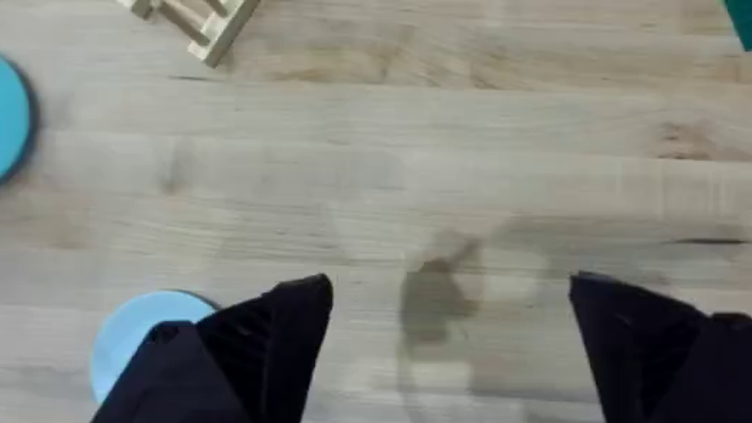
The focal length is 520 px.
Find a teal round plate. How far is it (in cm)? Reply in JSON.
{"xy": [6, 101], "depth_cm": 40.3}
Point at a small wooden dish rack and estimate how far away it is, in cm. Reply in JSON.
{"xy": [209, 27], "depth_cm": 38.4}
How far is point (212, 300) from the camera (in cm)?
39.6
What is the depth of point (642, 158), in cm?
37.8
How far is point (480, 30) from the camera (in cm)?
38.8
